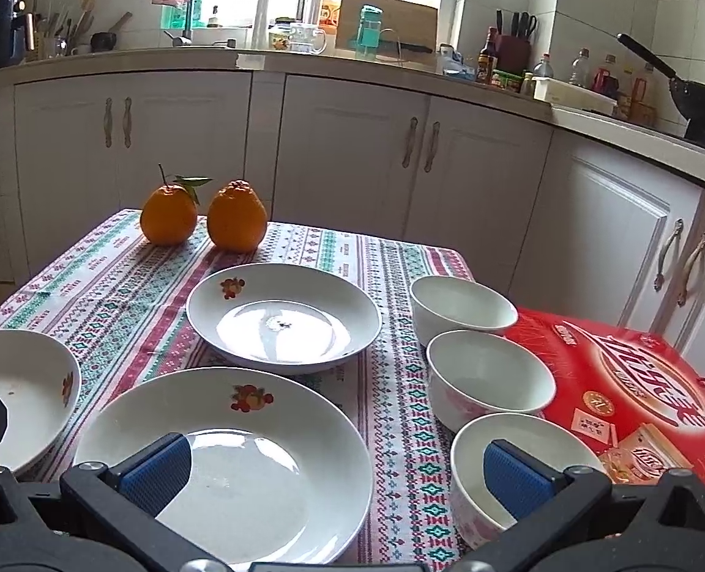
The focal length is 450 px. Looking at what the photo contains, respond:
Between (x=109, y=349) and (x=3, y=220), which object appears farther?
(x=3, y=220)

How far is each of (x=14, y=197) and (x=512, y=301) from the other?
161.8 cm

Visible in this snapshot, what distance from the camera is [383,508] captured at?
0.27 m

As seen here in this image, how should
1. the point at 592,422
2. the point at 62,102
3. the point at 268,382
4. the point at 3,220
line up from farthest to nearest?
the point at 3,220
the point at 62,102
the point at 592,422
the point at 268,382

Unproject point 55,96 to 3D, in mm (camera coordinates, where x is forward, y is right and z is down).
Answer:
(1023, -835, -571)

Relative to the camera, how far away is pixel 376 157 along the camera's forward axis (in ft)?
3.96

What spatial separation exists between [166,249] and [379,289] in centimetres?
28.6

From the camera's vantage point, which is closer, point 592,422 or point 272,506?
point 272,506

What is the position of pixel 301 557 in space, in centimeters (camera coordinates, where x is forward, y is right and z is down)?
(21.4, -2.7, 14.6)

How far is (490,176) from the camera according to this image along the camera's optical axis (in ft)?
4.08

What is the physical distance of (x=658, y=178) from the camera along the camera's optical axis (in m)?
0.74

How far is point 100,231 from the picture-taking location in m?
0.59

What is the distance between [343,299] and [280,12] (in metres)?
1.48

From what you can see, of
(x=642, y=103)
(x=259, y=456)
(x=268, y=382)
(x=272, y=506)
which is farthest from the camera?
(x=642, y=103)

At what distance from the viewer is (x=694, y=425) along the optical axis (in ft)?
1.35

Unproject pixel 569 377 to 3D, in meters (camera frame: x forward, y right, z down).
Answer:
(0.462, 0.244, 0.098)

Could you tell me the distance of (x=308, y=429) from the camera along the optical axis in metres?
0.30

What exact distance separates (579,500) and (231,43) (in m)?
1.62

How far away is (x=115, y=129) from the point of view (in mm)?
1100

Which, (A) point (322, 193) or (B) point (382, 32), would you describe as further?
(B) point (382, 32)

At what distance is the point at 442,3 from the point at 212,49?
0.98 m

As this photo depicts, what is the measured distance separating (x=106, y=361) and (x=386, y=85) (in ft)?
3.32

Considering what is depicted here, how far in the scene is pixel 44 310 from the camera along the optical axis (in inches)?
15.84
